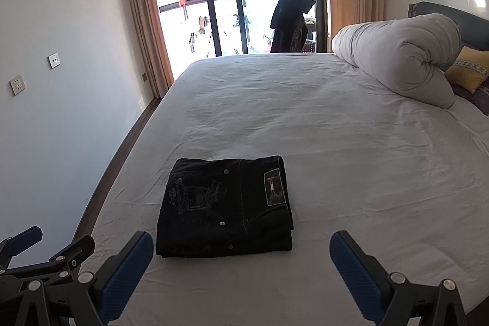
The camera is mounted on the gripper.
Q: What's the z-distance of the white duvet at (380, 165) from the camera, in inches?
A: 19.5 in
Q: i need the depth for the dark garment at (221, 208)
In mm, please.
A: 412 mm
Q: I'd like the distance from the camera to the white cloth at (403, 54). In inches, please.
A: 26.4 in
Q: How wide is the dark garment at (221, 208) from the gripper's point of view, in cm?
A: 24.7 cm
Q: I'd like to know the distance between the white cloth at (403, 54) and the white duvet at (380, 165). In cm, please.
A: 66.1 cm
